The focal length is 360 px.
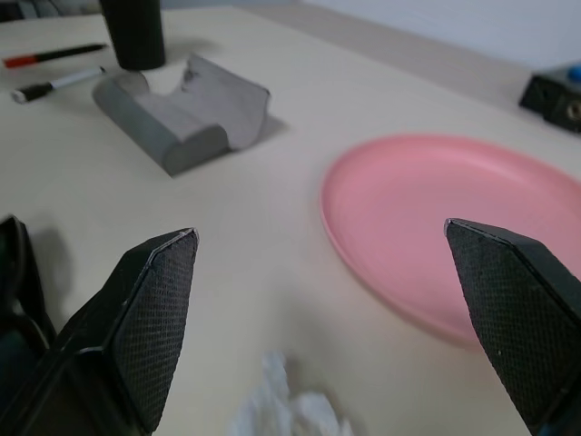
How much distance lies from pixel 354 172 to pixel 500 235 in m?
0.21

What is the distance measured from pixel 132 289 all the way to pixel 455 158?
0.984 ft

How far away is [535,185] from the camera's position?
0.900 feet

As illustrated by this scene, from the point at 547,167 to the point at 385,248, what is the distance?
15.4 cm

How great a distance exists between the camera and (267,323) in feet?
0.62

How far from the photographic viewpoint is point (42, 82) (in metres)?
0.42

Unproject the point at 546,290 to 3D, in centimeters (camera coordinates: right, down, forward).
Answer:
(4.6, 1.3, 6.4)

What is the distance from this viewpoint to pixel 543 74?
39.6 cm

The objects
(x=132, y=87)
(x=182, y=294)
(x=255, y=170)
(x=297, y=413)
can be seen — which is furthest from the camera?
(x=132, y=87)

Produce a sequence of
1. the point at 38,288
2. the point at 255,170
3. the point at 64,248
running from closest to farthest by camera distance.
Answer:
the point at 38,288 < the point at 64,248 < the point at 255,170

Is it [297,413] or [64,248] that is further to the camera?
[64,248]

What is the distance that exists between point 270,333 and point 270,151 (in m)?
0.18

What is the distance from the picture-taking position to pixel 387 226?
246 mm

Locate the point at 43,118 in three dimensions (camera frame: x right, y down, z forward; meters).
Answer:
(-0.242, -0.098, 0.352)

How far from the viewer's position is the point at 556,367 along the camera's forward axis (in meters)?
0.06

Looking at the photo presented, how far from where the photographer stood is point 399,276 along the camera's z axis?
21.1 cm

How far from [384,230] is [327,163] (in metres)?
0.09

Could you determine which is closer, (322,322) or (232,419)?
(232,419)

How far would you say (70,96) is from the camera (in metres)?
0.40

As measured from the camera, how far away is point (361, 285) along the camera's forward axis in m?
0.21

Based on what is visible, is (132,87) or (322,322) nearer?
(322,322)

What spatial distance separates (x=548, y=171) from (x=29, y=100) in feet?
1.61

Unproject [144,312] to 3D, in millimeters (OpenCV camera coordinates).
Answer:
(-27, 18, 67)
